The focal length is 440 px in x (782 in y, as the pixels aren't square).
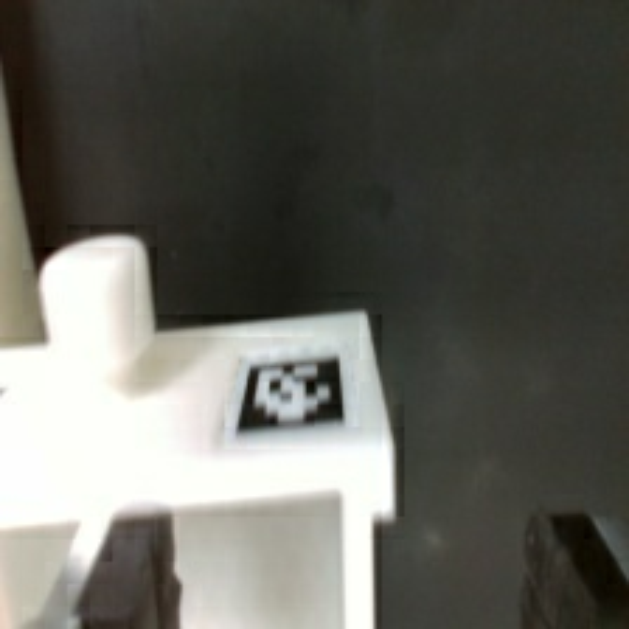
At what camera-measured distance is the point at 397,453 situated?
172mm

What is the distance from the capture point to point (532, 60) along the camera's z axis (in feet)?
0.47

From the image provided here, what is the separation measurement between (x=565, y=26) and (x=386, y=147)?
5.9 centimetres

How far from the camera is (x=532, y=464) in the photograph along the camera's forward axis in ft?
0.57

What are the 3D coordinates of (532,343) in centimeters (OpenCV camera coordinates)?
(7.8, 0.7, 16.3)

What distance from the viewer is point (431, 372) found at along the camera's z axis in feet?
0.54

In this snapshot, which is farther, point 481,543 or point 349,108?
point 481,543

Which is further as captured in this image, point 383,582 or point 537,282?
point 383,582

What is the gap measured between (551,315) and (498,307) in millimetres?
20

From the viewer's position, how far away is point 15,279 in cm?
14.7

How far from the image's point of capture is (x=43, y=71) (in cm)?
14.3

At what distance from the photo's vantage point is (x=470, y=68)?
143mm

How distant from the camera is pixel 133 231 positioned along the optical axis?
0.15m

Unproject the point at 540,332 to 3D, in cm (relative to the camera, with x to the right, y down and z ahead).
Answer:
(8.1, 0.5, 16.2)

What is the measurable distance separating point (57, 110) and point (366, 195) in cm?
10.3

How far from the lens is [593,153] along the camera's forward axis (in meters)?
0.15

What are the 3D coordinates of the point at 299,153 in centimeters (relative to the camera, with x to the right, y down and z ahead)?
(-0.7, -3.0, 14.8)

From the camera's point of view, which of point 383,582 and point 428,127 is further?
point 383,582

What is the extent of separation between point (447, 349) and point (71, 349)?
12.2 centimetres

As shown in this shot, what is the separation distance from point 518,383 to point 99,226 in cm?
15.3

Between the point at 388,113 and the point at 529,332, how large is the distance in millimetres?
69
